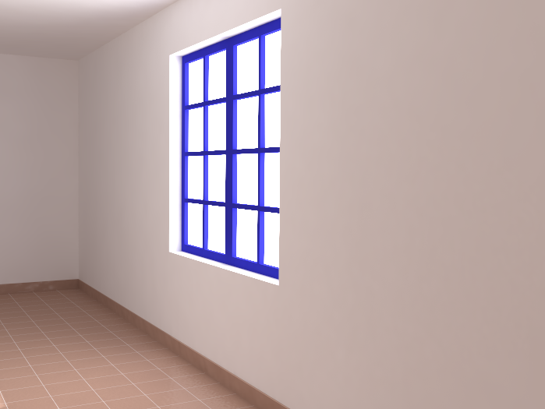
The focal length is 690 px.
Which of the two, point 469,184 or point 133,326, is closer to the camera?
point 469,184

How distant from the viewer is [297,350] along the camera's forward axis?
345 centimetres

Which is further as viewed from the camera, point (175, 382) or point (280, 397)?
point (175, 382)

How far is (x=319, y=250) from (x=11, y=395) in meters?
2.11

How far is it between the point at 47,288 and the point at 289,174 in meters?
4.99

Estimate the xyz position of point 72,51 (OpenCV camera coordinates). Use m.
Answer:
(-2.01, -1.55, 7.14)

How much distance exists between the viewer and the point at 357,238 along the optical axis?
2.96 m

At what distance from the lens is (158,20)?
5.28 meters

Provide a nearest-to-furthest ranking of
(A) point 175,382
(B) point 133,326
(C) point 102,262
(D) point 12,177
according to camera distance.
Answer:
(A) point 175,382, (B) point 133,326, (C) point 102,262, (D) point 12,177

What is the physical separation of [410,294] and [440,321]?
19 centimetres

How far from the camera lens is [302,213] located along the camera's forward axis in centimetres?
338

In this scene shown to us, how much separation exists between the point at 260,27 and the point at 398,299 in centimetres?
197

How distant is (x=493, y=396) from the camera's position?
226 cm

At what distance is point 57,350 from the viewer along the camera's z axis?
5123mm

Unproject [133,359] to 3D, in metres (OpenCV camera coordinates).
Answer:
(-0.95, 1.07, 4.85)

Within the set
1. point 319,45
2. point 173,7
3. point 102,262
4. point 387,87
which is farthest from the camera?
point 102,262

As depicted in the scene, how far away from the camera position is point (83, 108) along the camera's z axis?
753 cm

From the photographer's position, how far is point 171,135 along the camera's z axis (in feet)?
16.7

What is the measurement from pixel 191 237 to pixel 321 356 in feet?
7.17

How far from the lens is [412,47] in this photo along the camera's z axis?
261 centimetres

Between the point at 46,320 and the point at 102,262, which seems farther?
the point at 102,262

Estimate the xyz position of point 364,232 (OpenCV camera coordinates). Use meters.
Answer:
(0.39, 0.12, 2.91)

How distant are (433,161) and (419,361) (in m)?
0.76
